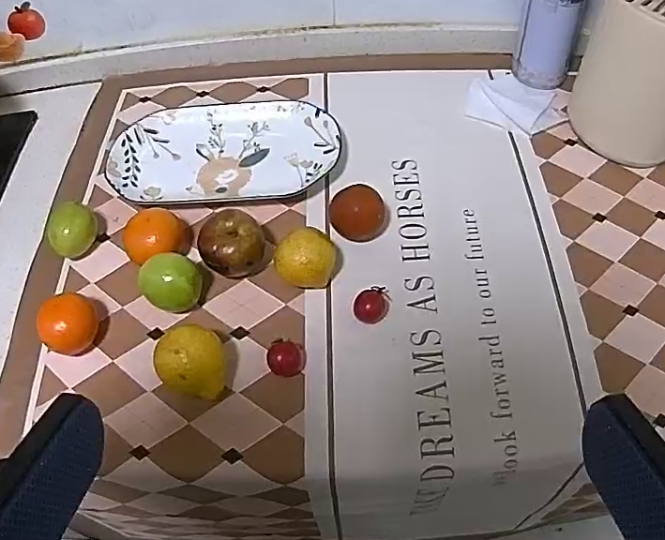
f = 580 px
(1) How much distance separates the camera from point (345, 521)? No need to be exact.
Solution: 21 inches or so.
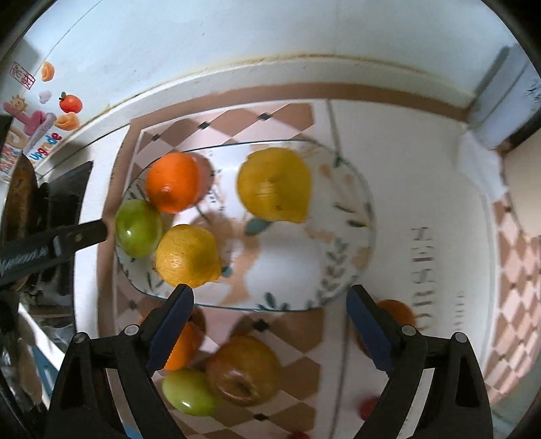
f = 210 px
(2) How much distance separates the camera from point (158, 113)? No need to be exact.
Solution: 10 inches or so.
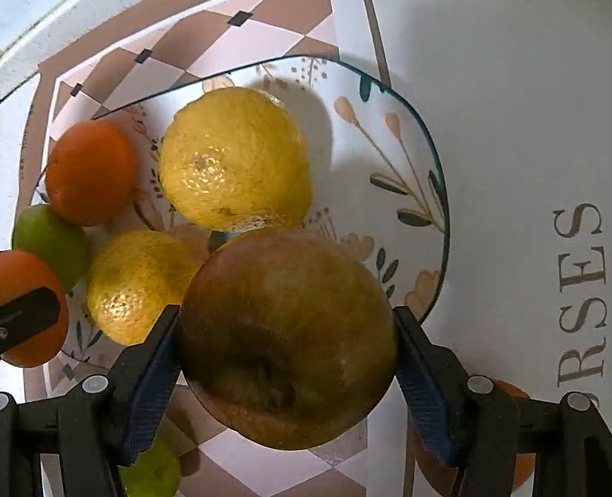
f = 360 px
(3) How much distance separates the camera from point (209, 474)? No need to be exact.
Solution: 7 inches or so.
